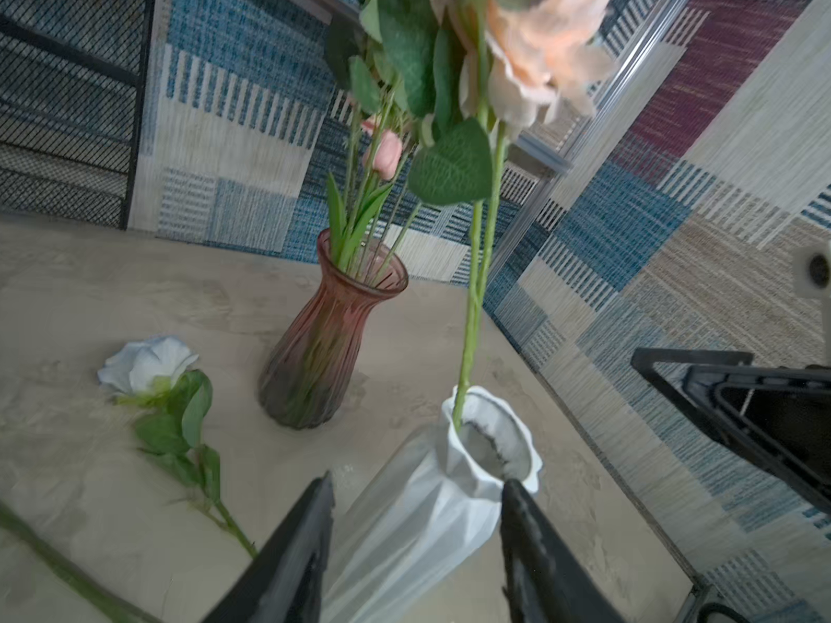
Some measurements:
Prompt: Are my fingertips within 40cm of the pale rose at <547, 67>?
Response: Yes.

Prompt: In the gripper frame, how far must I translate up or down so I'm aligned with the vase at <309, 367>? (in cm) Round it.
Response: Down: 14cm.

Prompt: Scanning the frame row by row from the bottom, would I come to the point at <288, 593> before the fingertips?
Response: Yes.

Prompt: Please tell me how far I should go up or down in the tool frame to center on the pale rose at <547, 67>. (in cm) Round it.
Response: Up: 10cm.

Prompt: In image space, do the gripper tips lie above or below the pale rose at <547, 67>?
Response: Below.

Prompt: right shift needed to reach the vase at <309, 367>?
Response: No.

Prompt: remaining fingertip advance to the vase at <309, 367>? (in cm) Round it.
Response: Around 25cm.

